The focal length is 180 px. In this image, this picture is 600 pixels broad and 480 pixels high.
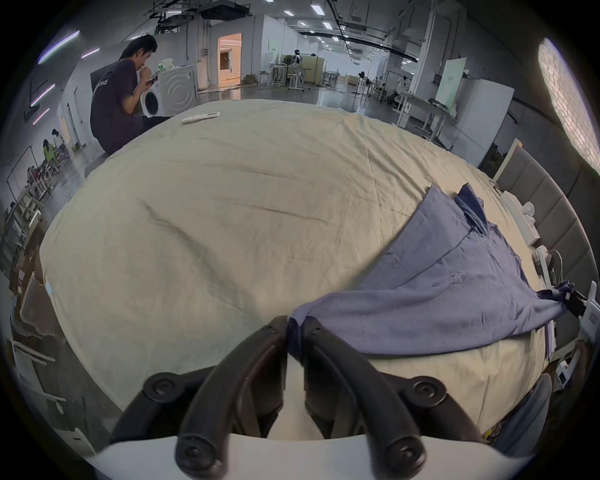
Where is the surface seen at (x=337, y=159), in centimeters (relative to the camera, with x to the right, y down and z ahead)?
(8.2, -17.6, 35.3)

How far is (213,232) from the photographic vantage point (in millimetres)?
209

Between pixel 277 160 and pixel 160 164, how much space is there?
0.282 m

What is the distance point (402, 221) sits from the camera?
0.853 feet

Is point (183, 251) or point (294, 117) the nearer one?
point (183, 251)

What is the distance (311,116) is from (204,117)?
408 mm

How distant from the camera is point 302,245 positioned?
0.211m

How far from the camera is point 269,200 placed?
25.2 cm

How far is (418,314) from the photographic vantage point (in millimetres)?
162

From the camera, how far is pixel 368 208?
0.868 feet

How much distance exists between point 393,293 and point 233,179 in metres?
0.289

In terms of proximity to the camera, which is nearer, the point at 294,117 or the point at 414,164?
the point at 414,164

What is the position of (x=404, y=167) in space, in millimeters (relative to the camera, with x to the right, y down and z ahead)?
(277, -196, 392)

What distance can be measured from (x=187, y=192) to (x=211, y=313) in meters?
0.206

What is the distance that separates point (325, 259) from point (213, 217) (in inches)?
6.22

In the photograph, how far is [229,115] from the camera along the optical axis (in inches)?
20.80

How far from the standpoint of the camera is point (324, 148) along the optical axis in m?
0.380

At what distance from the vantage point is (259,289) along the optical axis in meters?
0.174

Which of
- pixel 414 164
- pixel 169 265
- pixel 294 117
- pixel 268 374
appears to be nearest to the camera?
pixel 268 374

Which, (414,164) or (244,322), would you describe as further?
(414,164)

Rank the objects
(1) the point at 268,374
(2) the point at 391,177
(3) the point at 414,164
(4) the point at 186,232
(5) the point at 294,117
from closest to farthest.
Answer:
1. (1) the point at 268,374
2. (4) the point at 186,232
3. (2) the point at 391,177
4. (3) the point at 414,164
5. (5) the point at 294,117

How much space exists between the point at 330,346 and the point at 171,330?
16.2 cm

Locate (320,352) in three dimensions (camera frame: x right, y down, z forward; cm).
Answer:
(0.9, 4.9, 6.8)
